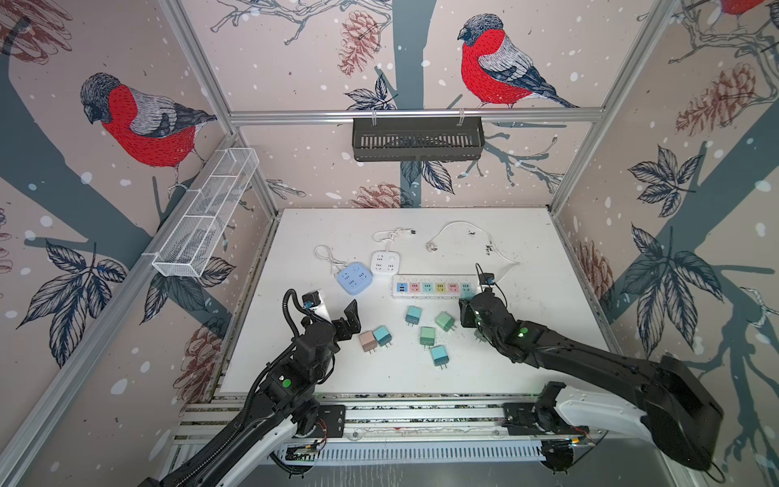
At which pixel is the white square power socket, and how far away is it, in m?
(382, 261), 1.039 m
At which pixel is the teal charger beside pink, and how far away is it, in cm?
(382, 335), 87.1 cm
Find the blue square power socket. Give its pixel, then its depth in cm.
(356, 277), 100.1 cm
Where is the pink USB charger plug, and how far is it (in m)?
(368, 341), 0.864 m
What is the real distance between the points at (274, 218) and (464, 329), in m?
0.898
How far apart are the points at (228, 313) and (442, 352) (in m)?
0.704
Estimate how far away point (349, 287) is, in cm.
97.6
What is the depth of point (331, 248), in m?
1.114
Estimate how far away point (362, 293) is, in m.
0.987
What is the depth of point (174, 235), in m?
0.693
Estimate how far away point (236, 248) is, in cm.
103.0
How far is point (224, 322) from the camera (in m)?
0.948
